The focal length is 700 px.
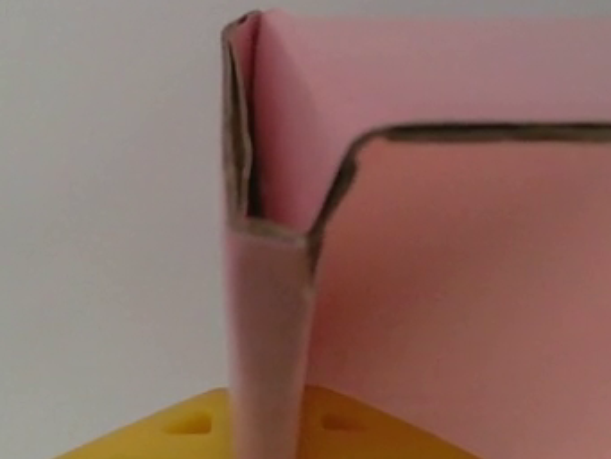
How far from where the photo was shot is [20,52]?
28.6cm

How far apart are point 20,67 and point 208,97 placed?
9.0 cm

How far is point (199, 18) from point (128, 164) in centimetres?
6.3

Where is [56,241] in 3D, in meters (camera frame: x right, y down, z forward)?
(-0.101, 0.005, 0.280)

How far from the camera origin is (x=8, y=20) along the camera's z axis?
0.288 metres

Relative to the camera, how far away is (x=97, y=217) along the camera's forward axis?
275mm

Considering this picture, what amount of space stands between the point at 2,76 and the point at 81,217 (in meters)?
0.074

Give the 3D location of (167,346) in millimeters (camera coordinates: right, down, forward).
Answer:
(-52, 44, 266)

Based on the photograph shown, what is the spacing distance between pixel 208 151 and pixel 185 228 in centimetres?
3.0

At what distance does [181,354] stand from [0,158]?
0.377 feet

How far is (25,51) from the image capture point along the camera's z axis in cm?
28.5

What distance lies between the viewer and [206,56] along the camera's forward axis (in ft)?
0.852

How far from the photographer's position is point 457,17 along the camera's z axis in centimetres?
23.4

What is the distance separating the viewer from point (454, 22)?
240 millimetres

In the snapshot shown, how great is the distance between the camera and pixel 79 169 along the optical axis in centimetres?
27.7

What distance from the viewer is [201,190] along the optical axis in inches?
10.28

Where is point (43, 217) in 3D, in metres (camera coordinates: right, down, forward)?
(-0.107, -0.005, 0.282)

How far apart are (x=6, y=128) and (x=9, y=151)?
10 millimetres
